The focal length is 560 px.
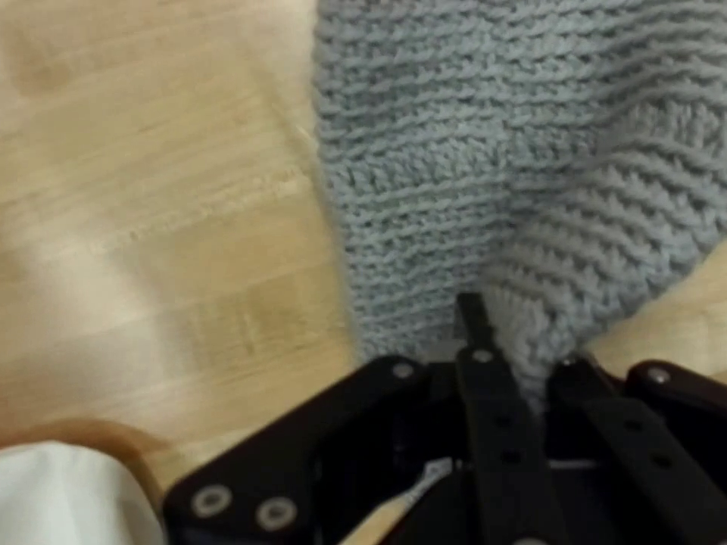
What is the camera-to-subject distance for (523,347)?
130 millimetres

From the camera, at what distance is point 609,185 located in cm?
13.5

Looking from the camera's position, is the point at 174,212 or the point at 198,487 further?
the point at 174,212

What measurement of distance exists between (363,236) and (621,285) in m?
0.08

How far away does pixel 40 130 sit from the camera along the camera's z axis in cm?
18.8

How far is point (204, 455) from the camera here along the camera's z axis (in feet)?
0.73

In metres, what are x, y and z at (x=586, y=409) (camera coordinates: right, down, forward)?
(0.041, 0.025, 0.099)

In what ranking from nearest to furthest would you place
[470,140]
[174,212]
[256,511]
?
1. [256,511]
2. [470,140]
3. [174,212]

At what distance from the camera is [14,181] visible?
193 millimetres

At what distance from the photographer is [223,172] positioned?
188 millimetres

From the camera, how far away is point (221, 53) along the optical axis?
176 mm

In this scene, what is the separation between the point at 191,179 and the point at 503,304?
11.2 centimetres

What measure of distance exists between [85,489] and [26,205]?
0.340ft

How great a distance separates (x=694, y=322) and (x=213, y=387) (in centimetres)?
17.9

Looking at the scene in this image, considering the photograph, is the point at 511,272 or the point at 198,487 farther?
the point at 511,272

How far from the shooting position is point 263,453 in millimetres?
93

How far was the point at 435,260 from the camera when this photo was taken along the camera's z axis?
18.1 cm

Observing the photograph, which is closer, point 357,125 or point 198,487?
point 198,487

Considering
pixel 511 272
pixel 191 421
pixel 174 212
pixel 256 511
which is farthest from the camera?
pixel 191 421

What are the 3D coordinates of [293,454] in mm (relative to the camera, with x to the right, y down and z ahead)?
(-12, 30, 93)

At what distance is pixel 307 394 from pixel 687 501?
0.15 metres

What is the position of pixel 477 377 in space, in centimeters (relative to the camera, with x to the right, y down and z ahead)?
(2.4, 2.2, 11.6)

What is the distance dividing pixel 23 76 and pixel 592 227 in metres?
0.18
